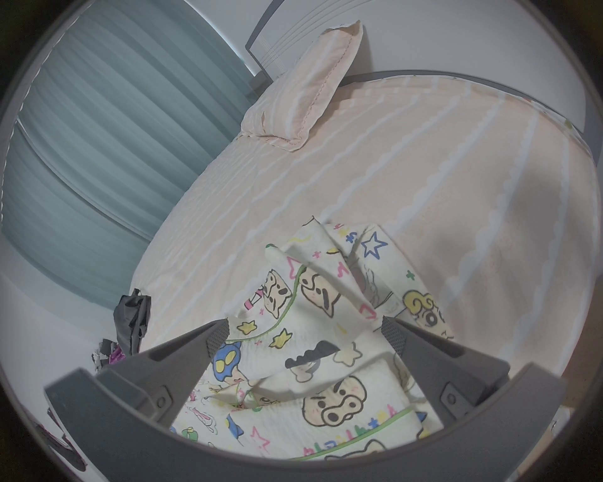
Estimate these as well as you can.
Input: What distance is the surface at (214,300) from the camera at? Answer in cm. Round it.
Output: 24 cm
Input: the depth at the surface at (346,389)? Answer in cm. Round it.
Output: 9 cm
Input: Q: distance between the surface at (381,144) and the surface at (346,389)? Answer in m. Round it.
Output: 0.30 m
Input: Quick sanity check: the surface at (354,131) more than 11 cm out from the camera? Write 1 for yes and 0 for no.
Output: 1
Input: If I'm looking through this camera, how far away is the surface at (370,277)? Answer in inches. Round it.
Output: 5 in
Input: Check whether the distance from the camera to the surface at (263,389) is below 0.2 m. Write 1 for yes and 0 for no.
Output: 1
